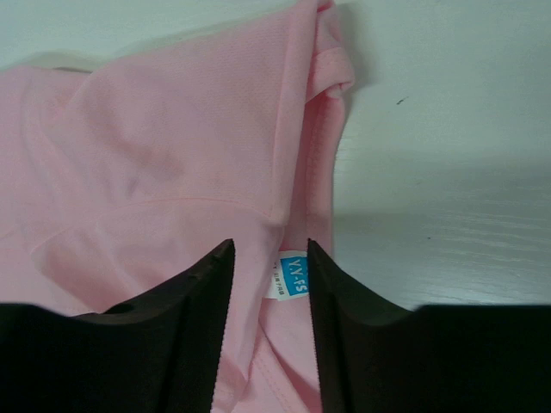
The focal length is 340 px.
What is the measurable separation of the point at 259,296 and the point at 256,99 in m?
0.10

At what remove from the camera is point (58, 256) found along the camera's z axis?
23.3cm

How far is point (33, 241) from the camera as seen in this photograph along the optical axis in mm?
240

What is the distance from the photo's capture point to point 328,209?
0.16m

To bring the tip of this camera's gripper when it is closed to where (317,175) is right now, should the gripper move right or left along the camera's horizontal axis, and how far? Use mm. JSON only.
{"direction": "right", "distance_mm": 22}

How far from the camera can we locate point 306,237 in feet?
0.56

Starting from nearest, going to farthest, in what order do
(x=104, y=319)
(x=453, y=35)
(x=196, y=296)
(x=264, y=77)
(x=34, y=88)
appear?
(x=104, y=319) < (x=196, y=296) < (x=453, y=35) < (x=264, y=77) < (x=34, y=88)

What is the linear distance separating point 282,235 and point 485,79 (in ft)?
0.36

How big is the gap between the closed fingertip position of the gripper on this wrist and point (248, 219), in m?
0.03

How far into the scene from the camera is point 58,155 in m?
0.21

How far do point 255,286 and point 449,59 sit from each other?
0.458 ft

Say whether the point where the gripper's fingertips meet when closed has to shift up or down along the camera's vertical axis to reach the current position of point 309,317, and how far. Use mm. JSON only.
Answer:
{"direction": "down", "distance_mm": 42}

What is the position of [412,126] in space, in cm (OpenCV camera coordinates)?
(5.6, -3.4, 14.5)

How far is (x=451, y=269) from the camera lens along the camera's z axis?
0.497 feet

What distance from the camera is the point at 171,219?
7.56 inches

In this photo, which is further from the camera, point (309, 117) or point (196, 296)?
point (309, 117)

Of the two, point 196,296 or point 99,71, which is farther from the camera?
point 99,71

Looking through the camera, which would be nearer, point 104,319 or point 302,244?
point 104,319

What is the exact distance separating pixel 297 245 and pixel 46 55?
19.0 centimetres

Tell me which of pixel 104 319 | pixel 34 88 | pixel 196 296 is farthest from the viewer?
pixel 34 88

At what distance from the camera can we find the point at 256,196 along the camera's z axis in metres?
0.17

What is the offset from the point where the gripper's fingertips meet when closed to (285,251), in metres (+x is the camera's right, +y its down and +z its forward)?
(0.007, 0.006, 0.026)

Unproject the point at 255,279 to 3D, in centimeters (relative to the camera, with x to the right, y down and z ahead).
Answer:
(-1.5, 4.0, 18.1)

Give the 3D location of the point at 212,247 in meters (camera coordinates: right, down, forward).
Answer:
(-0.039, 0.024, 0.188)

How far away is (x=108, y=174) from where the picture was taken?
0.20 meters

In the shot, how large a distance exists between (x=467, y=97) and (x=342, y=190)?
0.212ft

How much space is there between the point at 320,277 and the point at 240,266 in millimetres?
91
